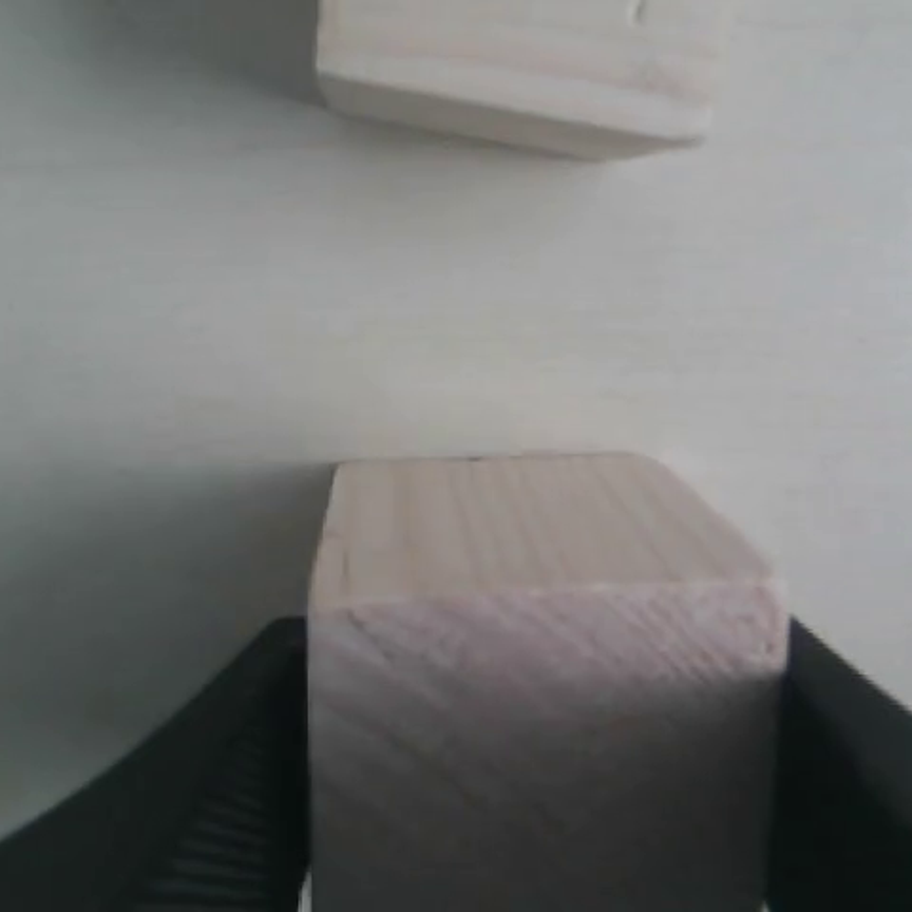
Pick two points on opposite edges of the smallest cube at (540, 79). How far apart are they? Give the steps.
Actual size ≈ 4.0 cm
Endpoints: (318, 79), (711, 79)
Size in pixels = 711 − 318 = 393 px
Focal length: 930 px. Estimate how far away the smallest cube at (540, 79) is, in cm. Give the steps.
Depth = focal length × actual size / size in pixels = 930 × 4.0 / 393 = 9.5 cm
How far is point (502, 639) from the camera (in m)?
0.09
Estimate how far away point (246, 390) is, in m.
0.14
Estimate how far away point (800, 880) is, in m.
0.06
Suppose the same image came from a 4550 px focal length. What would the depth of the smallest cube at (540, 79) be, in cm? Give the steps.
Depth = focal length × actual size / size in pixels = 4550 × 4.0 / 393 = 46.3 cm
